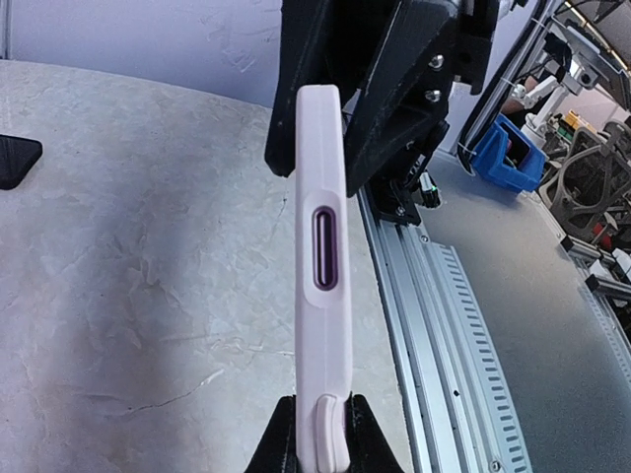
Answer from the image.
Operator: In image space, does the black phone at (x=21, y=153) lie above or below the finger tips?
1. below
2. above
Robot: 2
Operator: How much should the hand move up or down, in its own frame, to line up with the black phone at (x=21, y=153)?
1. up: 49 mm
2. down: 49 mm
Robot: 1
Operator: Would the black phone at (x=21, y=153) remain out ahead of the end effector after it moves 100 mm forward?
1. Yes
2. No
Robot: 1
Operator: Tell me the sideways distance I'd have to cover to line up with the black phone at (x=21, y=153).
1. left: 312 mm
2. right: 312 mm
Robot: 1
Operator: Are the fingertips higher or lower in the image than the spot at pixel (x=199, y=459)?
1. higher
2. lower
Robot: 1
